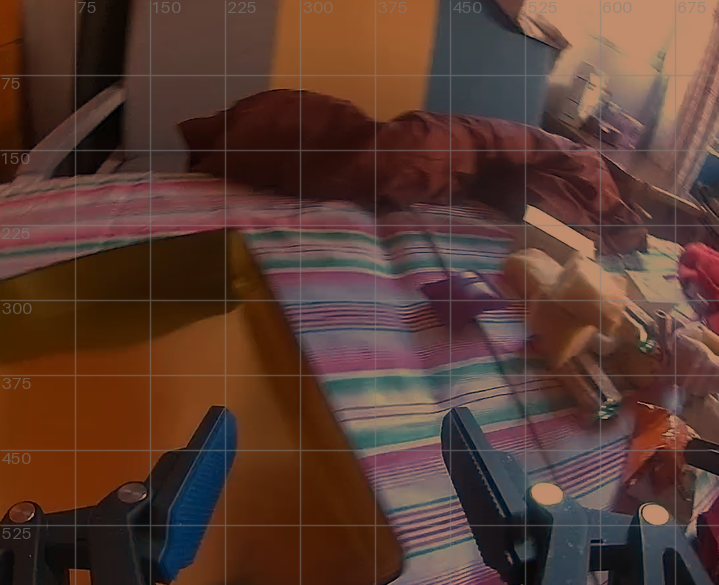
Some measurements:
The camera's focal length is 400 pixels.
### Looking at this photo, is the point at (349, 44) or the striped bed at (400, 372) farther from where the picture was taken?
The point at (349, 44).

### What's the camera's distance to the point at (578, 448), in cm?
26.9 centimeters.

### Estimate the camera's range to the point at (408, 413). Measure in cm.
27.3 centimeters.

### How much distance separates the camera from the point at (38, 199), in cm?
38.3 centimeters.

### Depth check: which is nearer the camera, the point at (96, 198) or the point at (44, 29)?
The point at (96, 198).

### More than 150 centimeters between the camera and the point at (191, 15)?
Nope.

